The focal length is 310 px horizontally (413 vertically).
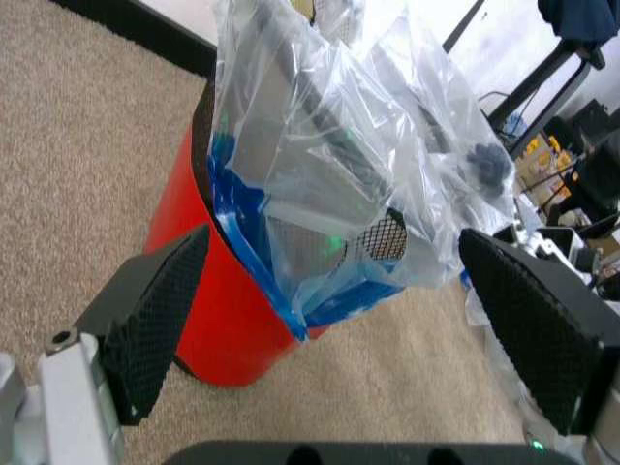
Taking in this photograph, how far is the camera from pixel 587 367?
0.230 feet

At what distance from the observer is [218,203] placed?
17.9 centimetres

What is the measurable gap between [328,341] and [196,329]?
0.24 metres

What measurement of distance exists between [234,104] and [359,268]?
9.5cm

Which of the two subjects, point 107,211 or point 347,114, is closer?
point 347,114

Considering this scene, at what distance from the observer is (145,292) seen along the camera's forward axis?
8.2 cm

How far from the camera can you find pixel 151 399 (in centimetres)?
8.4

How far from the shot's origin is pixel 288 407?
1.244 ft

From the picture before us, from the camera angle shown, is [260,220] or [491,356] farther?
[491,356]

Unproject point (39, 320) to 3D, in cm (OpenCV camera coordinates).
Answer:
(-22.7, 5.3, 26.3)

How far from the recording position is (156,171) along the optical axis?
404 mm

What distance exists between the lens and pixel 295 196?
165 mm

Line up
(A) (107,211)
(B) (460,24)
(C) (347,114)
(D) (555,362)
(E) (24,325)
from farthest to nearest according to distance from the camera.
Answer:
1. (B) (460,24)
2. (A) (107,211)
3. (E) (24,325)
4. (C) (347,114)
5. (D) (555,362)

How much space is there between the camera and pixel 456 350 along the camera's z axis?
2.374 ft

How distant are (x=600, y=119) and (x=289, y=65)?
4971 mm

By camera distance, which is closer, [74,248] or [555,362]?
[555,362]

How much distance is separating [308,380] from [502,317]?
34.5cm

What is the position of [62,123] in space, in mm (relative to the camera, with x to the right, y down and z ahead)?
(-274, -94, 345)

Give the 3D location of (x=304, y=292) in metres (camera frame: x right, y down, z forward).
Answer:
(-0.002, 0.025, 0.186)

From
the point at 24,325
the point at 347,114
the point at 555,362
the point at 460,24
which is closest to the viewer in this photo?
the point at 555,362

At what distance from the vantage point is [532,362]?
3.44 inches

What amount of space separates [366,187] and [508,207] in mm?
156

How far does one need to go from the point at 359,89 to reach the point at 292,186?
0.160ft
